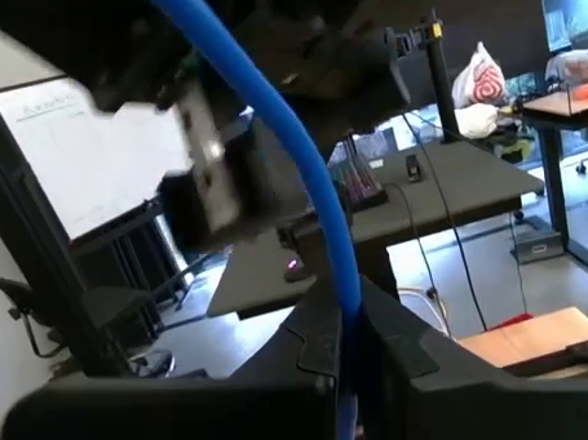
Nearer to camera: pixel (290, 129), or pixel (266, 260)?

pixel (290, 129)

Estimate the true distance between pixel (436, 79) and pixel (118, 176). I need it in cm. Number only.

214.1

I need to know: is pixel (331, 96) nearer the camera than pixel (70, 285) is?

Yes

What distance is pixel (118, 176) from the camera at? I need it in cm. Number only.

271.4

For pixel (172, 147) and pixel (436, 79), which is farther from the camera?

pixel (172, 147)

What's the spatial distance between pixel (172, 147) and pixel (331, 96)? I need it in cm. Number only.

295.6

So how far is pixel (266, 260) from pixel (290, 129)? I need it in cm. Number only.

105.8

